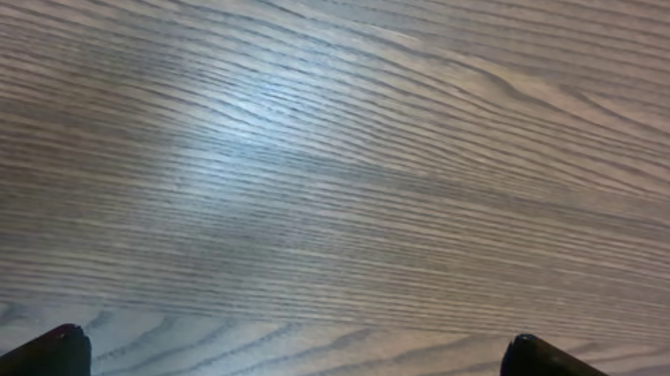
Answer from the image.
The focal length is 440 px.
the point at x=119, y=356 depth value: 20.4 centimetres
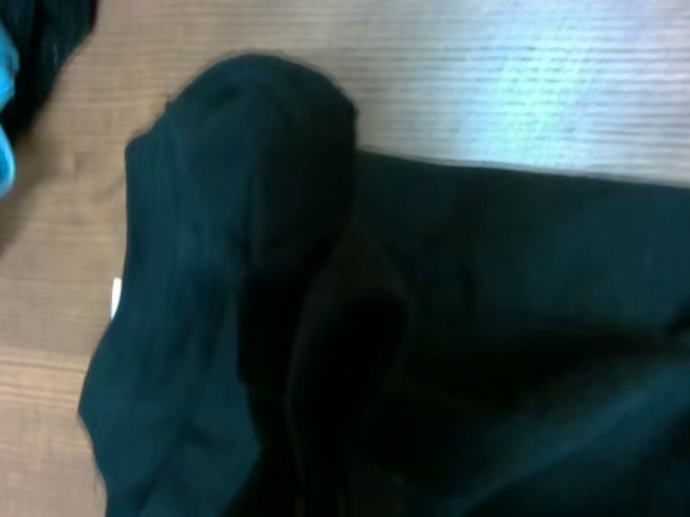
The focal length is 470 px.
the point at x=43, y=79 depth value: 23.3 centimetres
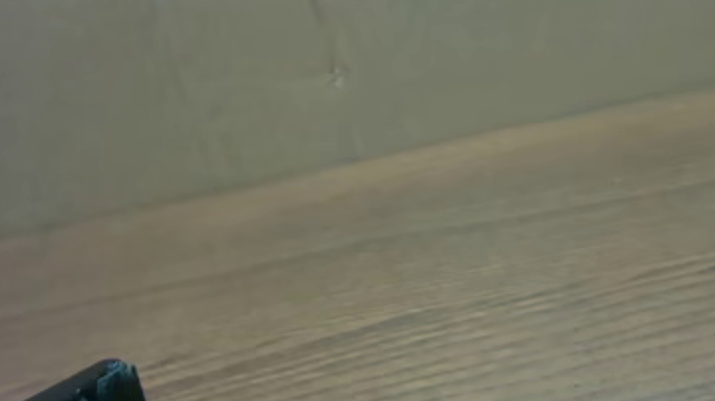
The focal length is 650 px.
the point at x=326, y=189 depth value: 62.0 centimetres
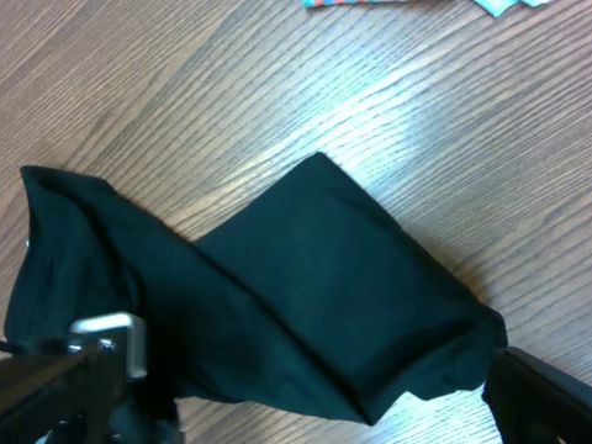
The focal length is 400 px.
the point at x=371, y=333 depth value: 32.9 centimetres
